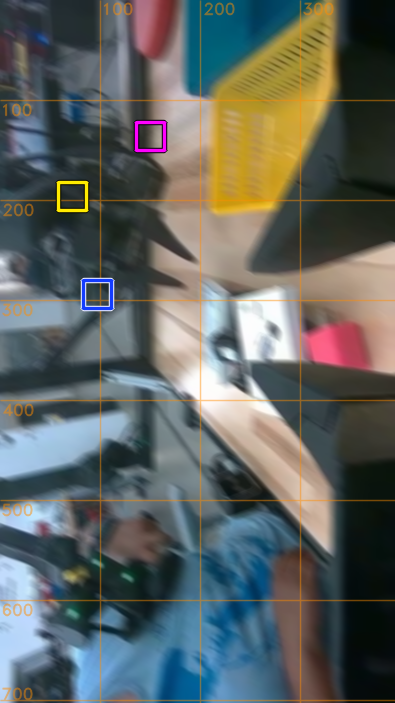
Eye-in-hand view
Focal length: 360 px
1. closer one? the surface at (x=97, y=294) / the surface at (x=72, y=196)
surface at (x=72, y=196)
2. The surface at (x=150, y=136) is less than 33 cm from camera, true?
No
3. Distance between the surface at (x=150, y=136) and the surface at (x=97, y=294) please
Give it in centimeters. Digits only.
39.3
